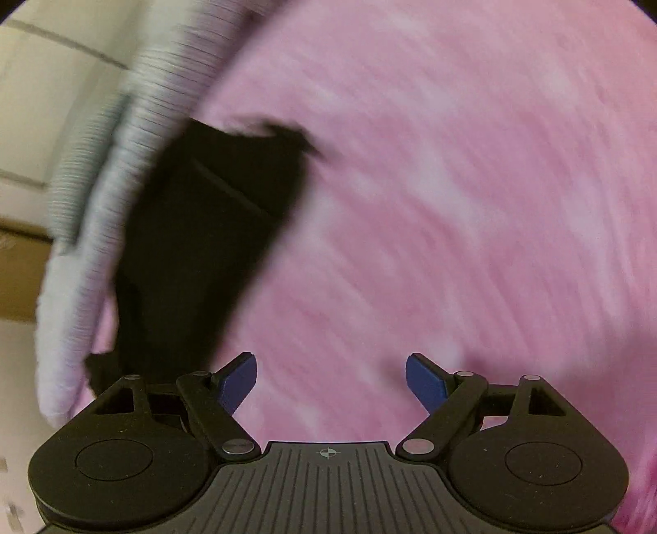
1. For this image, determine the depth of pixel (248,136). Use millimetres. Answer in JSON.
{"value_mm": 350}
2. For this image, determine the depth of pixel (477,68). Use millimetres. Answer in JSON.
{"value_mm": 207}
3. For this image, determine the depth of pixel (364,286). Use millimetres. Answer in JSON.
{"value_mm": 235}
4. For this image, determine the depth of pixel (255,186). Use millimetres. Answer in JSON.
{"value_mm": 323}
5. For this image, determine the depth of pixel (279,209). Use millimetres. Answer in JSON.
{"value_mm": 298}
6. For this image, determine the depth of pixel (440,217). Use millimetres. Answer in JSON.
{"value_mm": 211}
